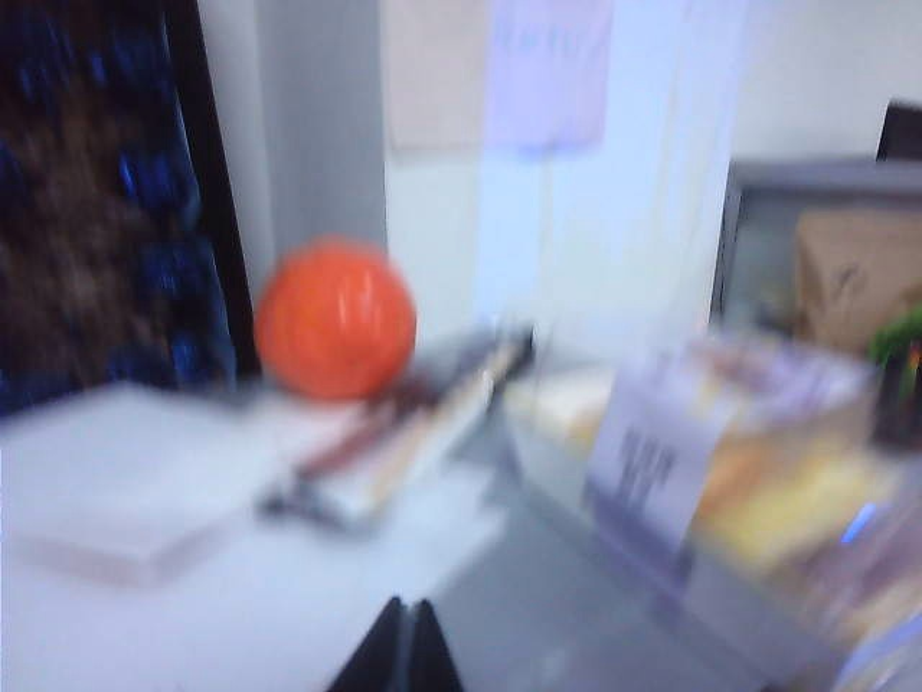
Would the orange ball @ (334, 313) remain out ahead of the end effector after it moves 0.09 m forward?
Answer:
Yes
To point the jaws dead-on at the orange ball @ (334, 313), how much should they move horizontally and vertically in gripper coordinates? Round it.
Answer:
5 cm left, 5 cm down
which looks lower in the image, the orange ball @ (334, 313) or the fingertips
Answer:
The fingertips
